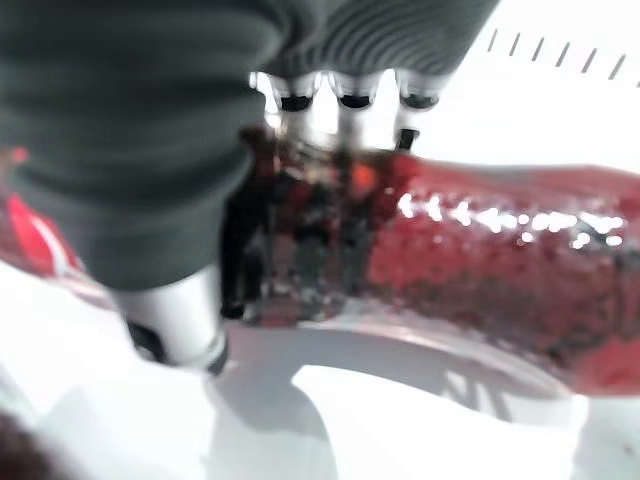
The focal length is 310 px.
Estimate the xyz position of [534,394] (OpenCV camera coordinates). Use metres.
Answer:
(0.108, 0.065, 0.147)

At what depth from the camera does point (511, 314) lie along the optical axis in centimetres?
8.9

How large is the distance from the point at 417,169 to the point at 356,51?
3.4 cm

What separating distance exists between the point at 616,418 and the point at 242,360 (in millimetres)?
177

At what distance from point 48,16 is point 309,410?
155 millimetres

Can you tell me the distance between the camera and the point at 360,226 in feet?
0.27

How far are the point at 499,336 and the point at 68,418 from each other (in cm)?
19.2

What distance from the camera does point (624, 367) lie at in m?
0.09

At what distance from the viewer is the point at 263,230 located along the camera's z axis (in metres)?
0.08

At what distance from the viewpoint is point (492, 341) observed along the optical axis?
0.312 ft

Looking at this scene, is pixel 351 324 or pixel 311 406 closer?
pixel 351 324

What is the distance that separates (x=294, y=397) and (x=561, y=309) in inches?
4.46

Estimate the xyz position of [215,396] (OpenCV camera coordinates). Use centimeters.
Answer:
(-4.4, 6.9, 15.4)

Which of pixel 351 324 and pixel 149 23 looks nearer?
pixel 149 23

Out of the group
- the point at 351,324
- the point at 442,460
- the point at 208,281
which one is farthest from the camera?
the point at 442,460

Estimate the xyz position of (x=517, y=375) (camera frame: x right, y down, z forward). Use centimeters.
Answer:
(10.0, 5.7, 14.8)

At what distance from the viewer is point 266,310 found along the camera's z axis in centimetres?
9.5

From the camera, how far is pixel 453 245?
0.08 meters

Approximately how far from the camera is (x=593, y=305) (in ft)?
0.28

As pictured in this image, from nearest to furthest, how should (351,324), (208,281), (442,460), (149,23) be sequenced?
1. (149,23)
2. (208,281)
3. (351,324)
4. (442,460)

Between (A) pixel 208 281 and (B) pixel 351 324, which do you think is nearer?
(A) pixel 208 281

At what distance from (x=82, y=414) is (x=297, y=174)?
6.41 inches

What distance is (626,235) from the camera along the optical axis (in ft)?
0.25
